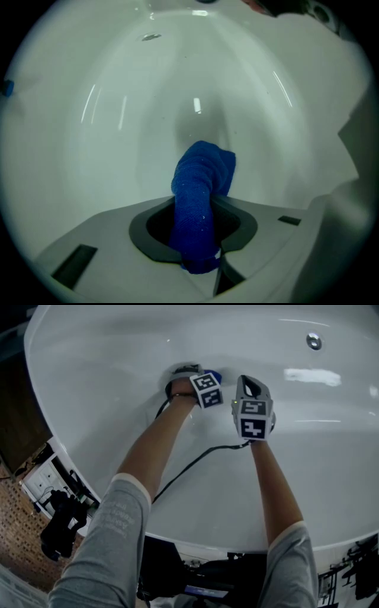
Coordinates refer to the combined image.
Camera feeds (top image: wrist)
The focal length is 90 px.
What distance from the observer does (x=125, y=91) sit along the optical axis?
114 mm

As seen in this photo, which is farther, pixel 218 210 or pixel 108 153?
pixel 108 153

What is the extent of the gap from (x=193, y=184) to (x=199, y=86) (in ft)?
0.44

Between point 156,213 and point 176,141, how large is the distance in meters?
0.08

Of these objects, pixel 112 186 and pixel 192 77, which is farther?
pixel 192 77

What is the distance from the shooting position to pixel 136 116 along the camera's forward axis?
0.359 feet

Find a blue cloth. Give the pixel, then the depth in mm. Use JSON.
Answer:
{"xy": [201, 177], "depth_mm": 93}

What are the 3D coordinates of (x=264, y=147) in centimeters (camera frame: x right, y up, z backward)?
(10.3, 0.3, -10.4)

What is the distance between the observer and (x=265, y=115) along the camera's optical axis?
110 mm

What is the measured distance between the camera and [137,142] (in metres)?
0.10

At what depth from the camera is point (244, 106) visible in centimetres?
11.2

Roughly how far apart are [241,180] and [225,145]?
49mm

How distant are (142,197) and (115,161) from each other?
0.06m

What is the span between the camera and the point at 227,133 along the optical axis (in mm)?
107

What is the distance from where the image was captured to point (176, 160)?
0.337 ft

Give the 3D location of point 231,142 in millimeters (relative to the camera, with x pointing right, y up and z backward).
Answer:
(51, 9, -106)

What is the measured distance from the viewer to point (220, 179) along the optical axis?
0.11 m
